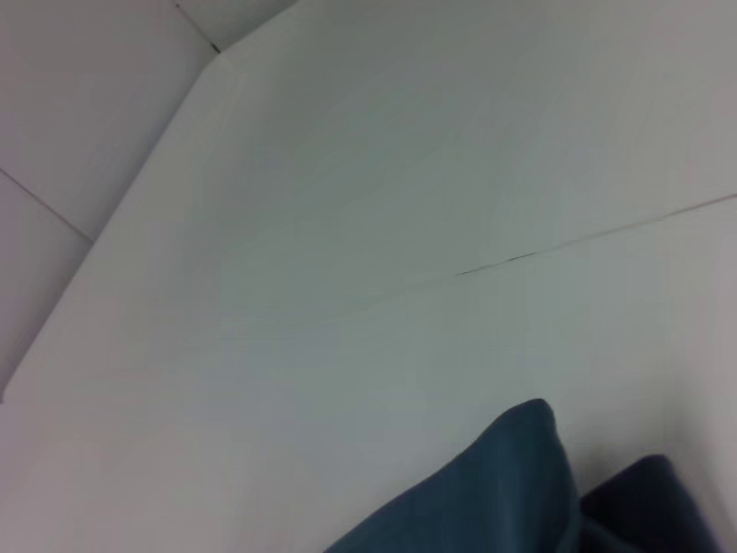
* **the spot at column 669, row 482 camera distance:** 23.6 centimeters
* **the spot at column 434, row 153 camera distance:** 47.3 centimeters
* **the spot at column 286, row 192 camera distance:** 58.3 centimeters
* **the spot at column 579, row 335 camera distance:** 29.9 centimeters
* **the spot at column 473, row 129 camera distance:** 46.1 centimeters
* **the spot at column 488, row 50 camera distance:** 51.9 centimeters
